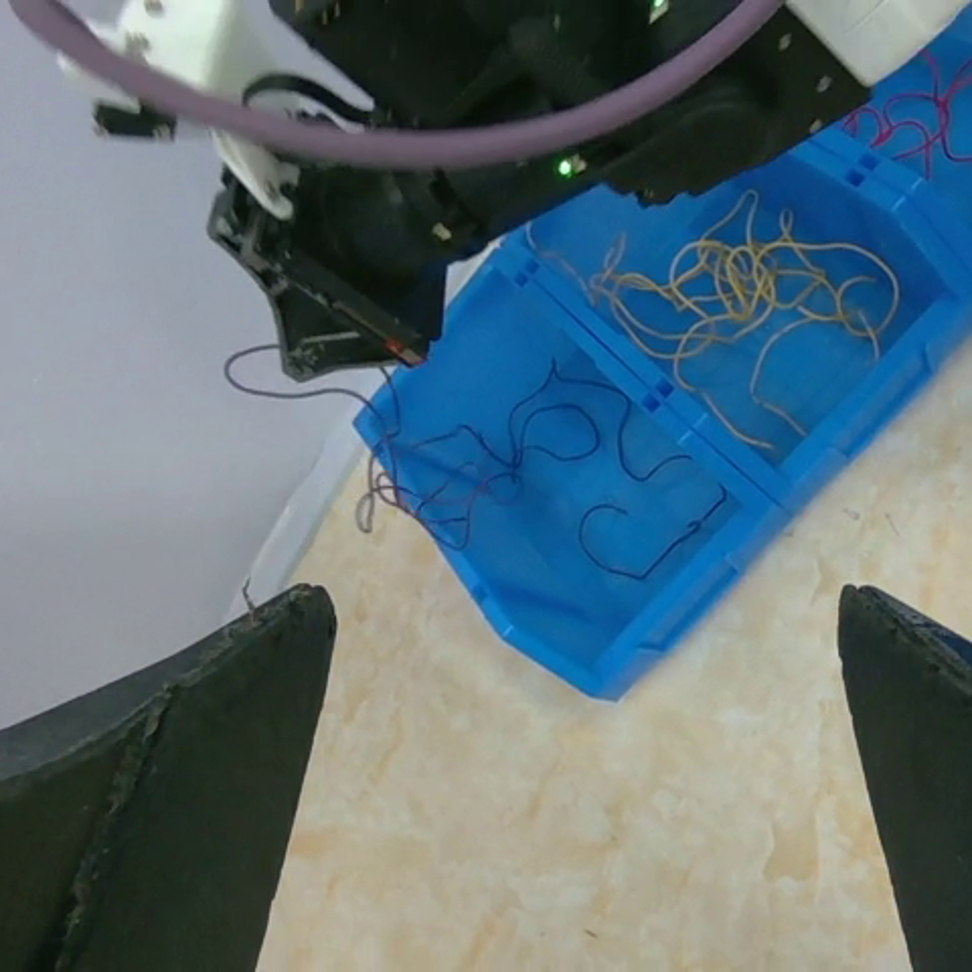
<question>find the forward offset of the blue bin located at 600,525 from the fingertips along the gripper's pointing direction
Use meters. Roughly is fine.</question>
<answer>roughly 0.28 metres</answer>
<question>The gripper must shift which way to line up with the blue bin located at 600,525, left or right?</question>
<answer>right</answer>
